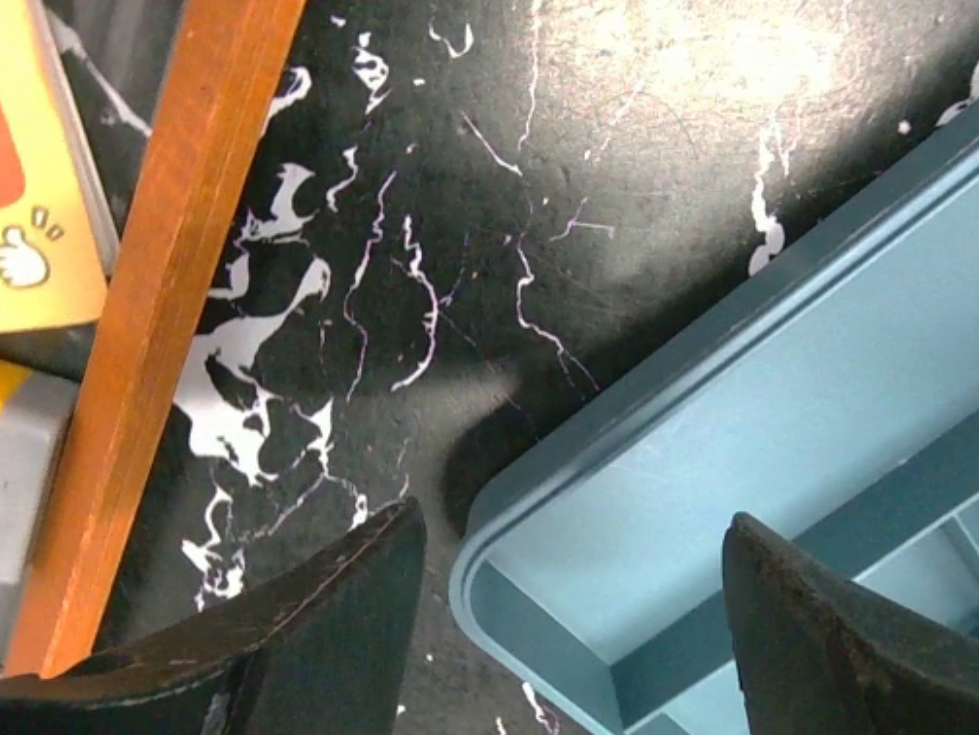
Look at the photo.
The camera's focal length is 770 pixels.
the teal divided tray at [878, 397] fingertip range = 10 centimetres
